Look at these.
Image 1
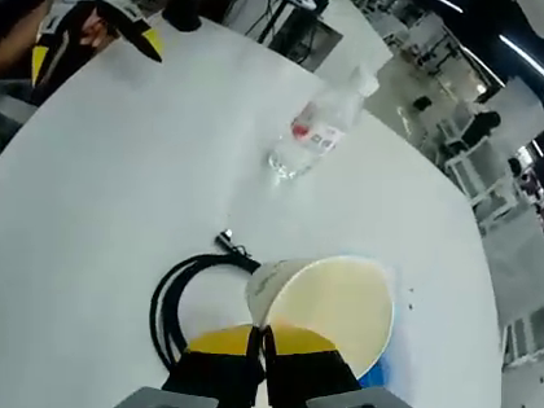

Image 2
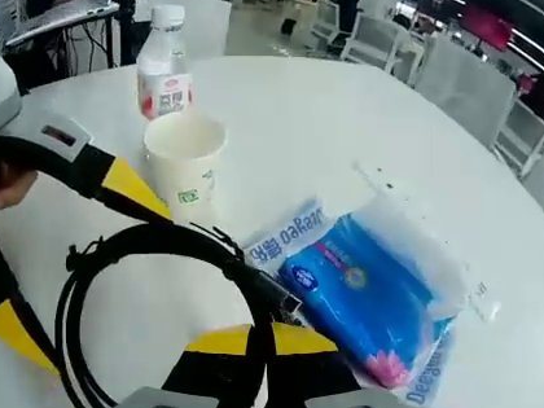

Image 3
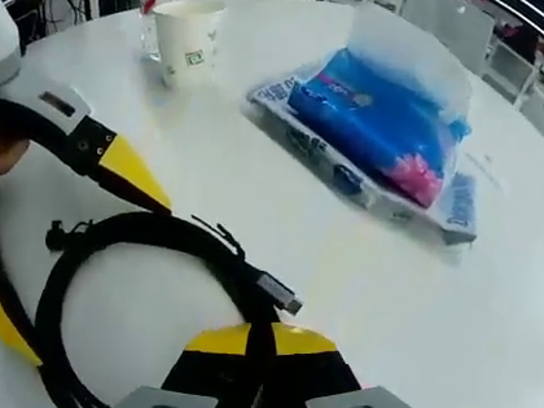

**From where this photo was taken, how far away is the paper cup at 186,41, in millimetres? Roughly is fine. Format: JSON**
{"result_mm": 202}

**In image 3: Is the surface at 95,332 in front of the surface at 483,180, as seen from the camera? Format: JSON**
{"result": true}

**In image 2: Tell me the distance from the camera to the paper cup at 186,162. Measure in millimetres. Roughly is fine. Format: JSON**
{"result_mm": 198}

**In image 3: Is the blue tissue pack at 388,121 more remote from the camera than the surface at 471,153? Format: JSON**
{"result": false}

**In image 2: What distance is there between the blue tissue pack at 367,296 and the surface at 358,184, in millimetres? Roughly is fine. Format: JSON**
{"result_mm": 198}

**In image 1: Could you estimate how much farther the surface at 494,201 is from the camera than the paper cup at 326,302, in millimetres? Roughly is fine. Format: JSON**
{"result_mm": 2069}

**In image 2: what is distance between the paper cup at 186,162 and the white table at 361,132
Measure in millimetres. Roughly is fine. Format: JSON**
{"result_mm": 357}

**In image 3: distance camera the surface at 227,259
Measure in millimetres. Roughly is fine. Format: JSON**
{"result_mm": 144}

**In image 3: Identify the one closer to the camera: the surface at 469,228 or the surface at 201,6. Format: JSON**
{"result": "surface at 469,228"}

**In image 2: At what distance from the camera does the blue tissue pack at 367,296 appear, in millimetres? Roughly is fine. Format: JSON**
{"result_mm": 184}

